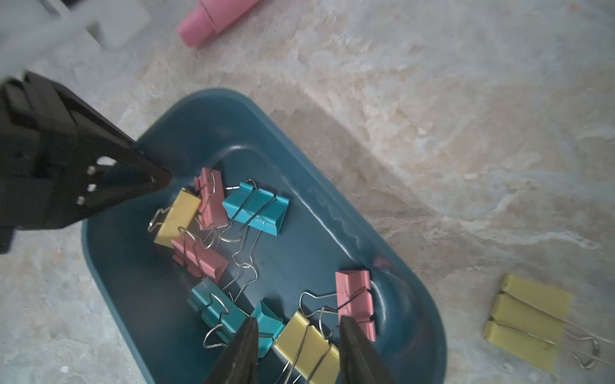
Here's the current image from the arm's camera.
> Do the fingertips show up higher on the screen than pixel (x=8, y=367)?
yes
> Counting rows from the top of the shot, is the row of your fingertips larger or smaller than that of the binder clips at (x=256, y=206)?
larger
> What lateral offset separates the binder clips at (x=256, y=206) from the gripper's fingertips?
3.8 cm to the left
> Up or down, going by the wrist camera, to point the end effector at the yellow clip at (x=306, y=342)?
down
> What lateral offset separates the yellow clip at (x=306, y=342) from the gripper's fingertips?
0.5 cm to the right
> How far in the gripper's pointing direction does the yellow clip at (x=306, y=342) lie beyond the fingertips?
about 4.5 cm
